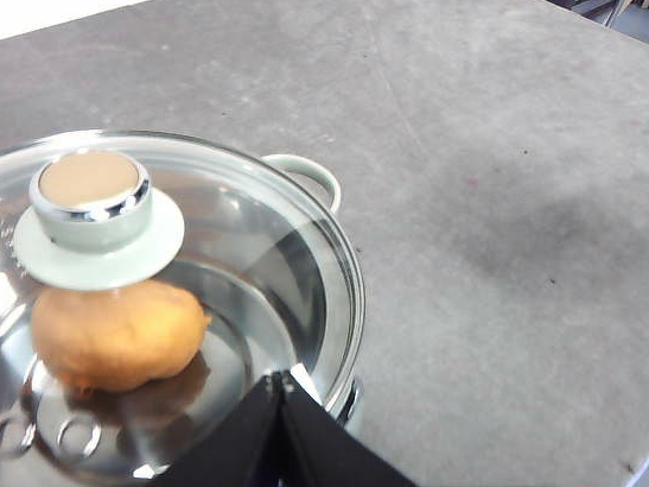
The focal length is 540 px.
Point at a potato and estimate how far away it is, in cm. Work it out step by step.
Position in the image: (115, 339)
Endpoints: (34, 343), (204, 330)
Size in pixels = sqrt((204 - 34)^2 + (343 - 330)^2) = 170 px
True size: about 8.5 cm
Depth = focal length * true size / size in pixels = 540 * 8.5 / 170 = 27.0 cm
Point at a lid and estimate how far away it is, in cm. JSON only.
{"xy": [30, 448], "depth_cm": 28.3}
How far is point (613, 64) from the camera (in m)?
0.688
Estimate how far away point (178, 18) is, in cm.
71.4
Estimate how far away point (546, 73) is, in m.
0.665
